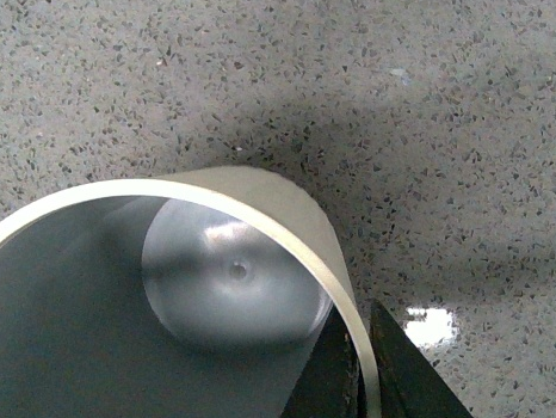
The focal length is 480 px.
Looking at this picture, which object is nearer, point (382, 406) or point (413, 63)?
point (382, 406)

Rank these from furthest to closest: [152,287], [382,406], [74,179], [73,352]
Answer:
1. [74,179]
2. [152,287]
3. [73,352]
4. [382,406]

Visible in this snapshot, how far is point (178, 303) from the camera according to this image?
0.552ft

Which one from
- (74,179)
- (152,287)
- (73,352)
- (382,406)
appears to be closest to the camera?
(382,406)

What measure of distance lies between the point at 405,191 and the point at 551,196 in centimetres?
5.3

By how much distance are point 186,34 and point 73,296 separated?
0.109m

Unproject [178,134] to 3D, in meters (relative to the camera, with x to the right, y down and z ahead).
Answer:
(-0.038, -0.029, 0.184)

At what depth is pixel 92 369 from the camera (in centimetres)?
12.4

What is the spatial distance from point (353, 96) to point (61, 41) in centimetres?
11.7

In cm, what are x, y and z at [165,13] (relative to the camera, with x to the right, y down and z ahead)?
(-4.3, -7.5, 18.5)

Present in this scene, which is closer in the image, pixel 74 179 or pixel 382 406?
pixel 382 406

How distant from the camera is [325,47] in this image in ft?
0.580

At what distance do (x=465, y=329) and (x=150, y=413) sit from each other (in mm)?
112

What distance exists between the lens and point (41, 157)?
0.191 metres

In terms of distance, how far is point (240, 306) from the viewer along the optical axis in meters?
0.170

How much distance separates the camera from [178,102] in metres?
0.184

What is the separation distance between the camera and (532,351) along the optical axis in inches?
6.60

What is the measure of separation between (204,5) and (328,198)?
8.8cm

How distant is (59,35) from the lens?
0.624 ft

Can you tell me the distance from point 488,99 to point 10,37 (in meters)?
0.187

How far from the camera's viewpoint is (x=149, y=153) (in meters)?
0.185

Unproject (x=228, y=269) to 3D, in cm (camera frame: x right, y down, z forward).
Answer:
(-1.7, 2.1, 16.8)
